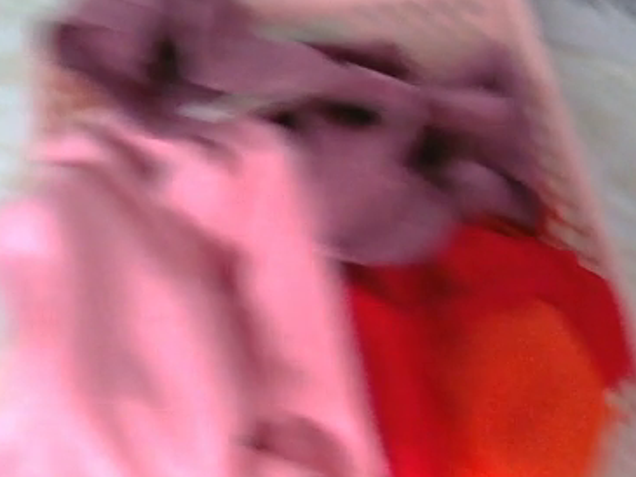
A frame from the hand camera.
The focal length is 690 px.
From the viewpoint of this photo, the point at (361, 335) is 21.5 cm away.
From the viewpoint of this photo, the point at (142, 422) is 18.7 cm away.
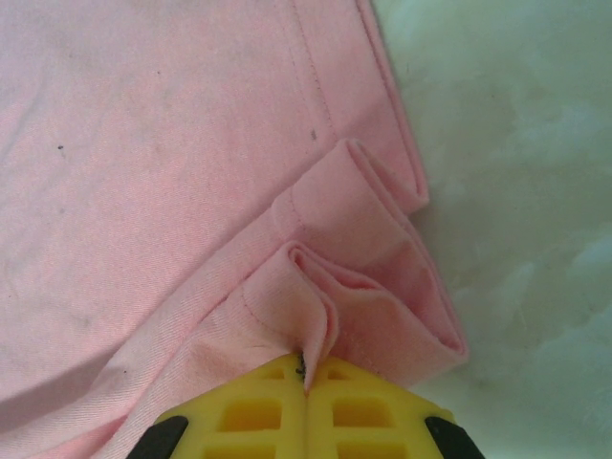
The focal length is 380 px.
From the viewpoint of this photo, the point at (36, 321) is 16.5 cm away.
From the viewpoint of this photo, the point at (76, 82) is 15.7 cm away.
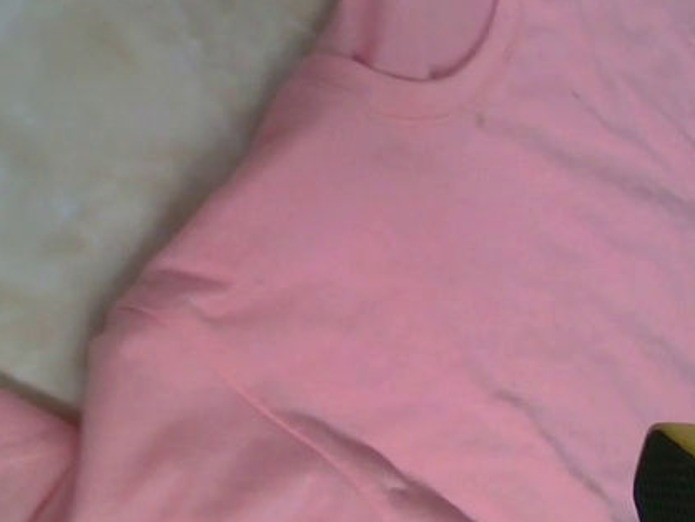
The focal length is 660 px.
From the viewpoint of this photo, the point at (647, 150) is 39.1 cm away.
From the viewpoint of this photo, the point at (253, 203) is 24.8 cm away.
